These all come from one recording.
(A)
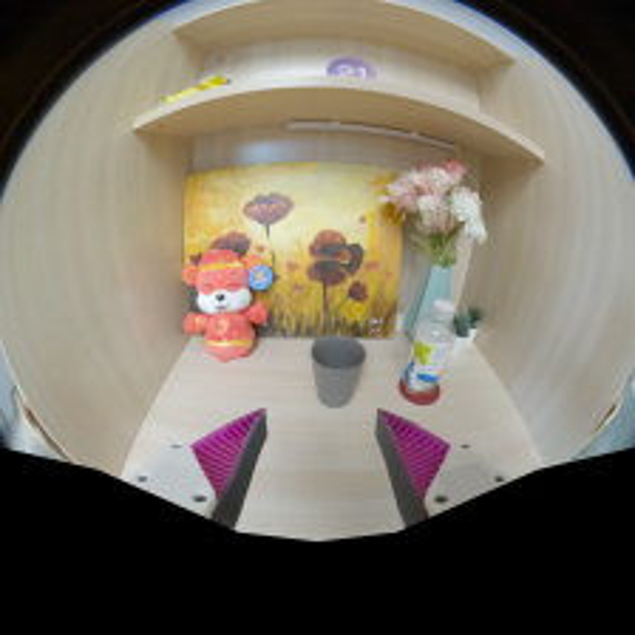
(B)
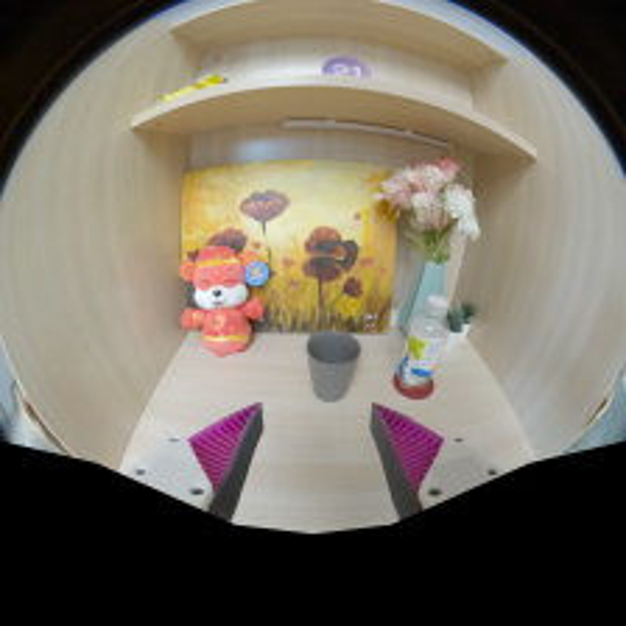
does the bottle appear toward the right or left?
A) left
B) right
B) right

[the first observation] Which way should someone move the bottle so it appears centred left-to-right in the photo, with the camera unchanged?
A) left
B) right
A) left

